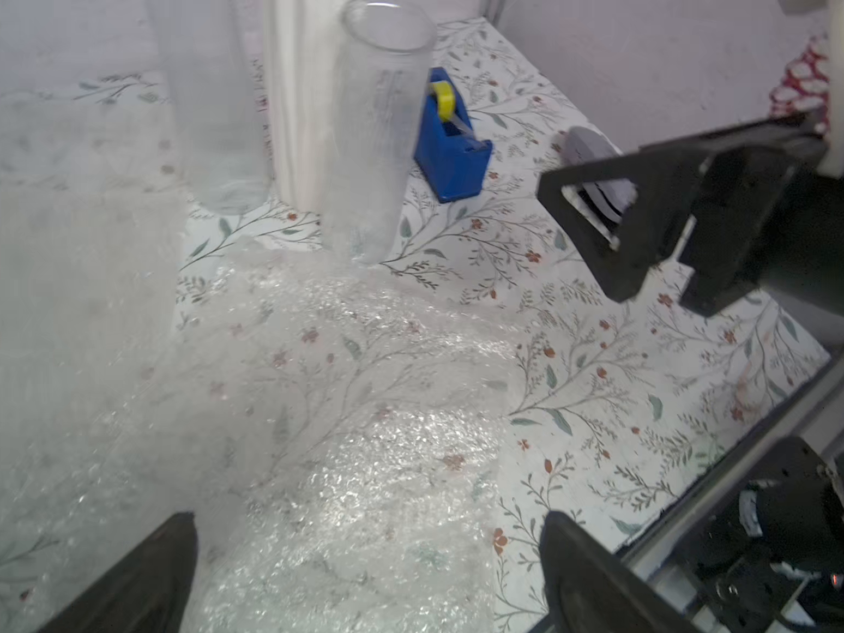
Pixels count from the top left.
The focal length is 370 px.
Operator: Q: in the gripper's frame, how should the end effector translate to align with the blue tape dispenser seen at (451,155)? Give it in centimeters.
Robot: Right by 7.9 cm, up by 6.1 cm
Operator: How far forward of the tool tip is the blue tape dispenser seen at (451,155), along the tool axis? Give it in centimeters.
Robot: 38.3 cm
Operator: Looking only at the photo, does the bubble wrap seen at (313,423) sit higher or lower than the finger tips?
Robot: Higher
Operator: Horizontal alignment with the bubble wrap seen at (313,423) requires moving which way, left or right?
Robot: Left
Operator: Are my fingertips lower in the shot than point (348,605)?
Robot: No
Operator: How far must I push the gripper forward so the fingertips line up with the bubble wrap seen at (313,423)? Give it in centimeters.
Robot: 18.0 cm
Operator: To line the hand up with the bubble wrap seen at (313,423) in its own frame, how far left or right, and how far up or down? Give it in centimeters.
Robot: Left by 5.8 cm, down by 12.3 cm
